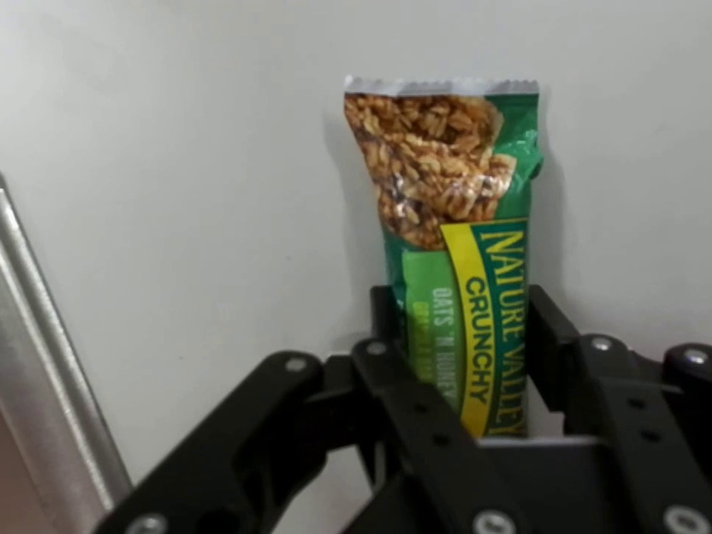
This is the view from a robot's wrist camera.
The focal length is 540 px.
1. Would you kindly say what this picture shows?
It shows a wrapped Nature Valley granola bar between the black jaws of a gripper, against a pale surface.
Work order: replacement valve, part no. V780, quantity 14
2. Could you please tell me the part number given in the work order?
V780
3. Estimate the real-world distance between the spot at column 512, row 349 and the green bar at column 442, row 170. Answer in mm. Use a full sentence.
Measured in 3D, the distance from the spot at column 512, row 349 to the green bar at column 442, row 170 is 54 millimetres.
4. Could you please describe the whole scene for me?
A Nature Valley Crunchy Oats 'n Honey bar in a green wrapper sits between the black fingers of a gripper. Behind it is a plain, pale grey surface, and a shiny metal edge runs along the left side.
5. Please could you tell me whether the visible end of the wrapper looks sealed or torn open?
The visible end looks sealed.
